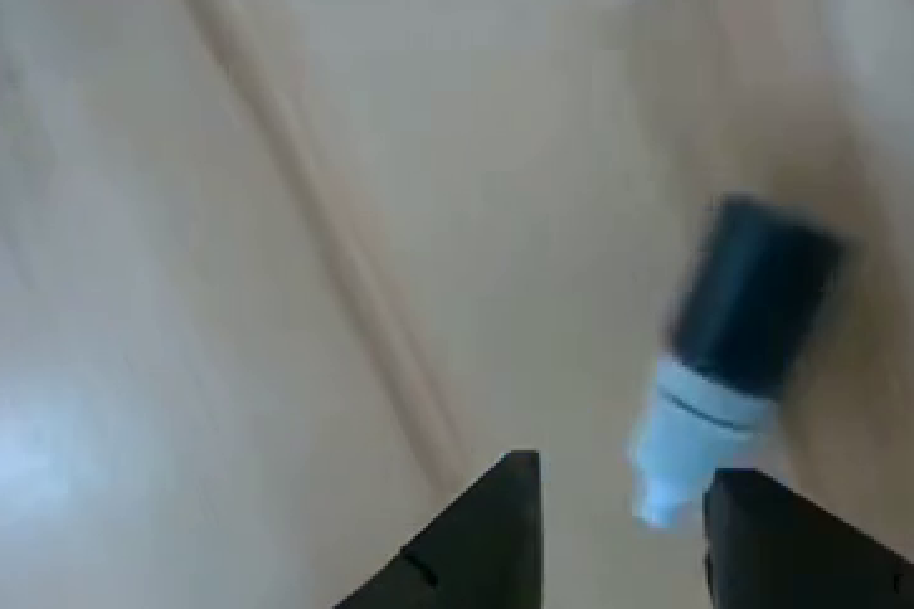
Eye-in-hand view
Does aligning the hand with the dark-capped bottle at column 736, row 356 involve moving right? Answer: Yes.
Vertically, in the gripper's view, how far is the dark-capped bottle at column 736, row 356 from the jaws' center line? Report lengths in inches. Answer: 0.7 up
